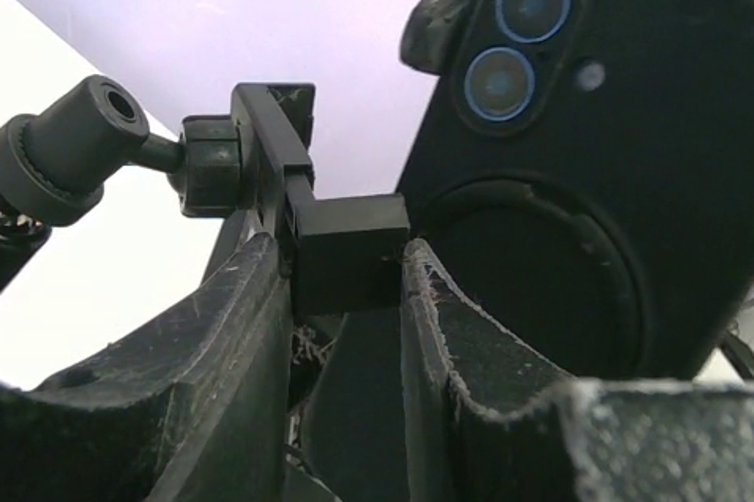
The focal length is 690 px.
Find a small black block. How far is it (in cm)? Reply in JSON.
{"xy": [352, 253], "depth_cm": 13.3}
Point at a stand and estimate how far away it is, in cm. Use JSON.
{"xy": [29, 180], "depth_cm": 14.9}
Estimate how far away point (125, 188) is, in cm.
60.6
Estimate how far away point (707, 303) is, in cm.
12.7
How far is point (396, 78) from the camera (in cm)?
76.6
